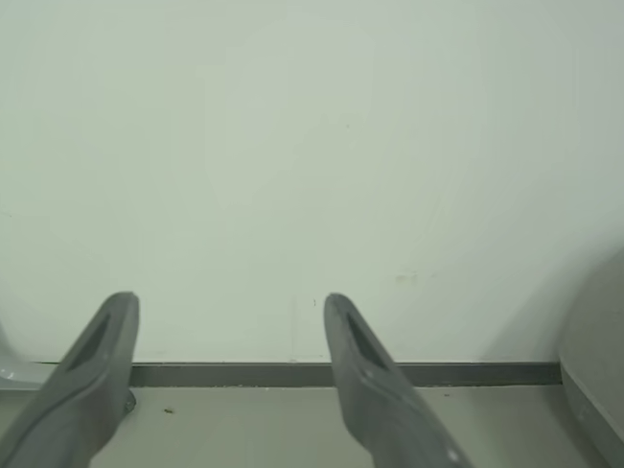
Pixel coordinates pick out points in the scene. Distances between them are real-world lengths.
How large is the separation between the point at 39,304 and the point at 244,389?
0.343m

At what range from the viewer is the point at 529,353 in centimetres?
78.6

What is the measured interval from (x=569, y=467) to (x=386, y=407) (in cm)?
73.6

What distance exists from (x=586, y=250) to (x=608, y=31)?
0.918 feet

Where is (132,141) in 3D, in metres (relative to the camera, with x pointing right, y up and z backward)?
(-0.212, 0.112, -0.544)

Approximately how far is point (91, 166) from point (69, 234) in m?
0.101

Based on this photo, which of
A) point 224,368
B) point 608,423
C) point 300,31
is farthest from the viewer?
point 224,368

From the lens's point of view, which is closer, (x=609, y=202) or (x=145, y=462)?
(x=145, y=462)

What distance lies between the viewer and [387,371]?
0.330ft

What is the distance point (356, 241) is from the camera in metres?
0.649

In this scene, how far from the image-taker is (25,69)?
0.490m

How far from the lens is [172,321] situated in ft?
2.163

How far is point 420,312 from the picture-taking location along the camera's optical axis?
71.9 centimetres

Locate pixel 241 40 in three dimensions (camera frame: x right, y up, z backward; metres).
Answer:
(-0.077, 0.207, -0.522)

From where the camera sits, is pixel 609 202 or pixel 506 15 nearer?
pixel 506 15

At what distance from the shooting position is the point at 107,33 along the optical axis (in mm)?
494

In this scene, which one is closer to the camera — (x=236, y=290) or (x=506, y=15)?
(x=506, y=15)

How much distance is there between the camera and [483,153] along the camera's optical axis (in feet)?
2.041

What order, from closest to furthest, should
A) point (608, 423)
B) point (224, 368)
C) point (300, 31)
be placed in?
1. point (300, 31)
2. point (608, 423)
3. point (224, 368)

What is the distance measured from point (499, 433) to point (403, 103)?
1.637 ft

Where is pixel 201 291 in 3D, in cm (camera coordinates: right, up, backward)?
(-15.5, -8.1, -64.6)

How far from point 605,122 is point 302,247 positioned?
385 millimetres

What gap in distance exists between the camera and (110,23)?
0.490 meters
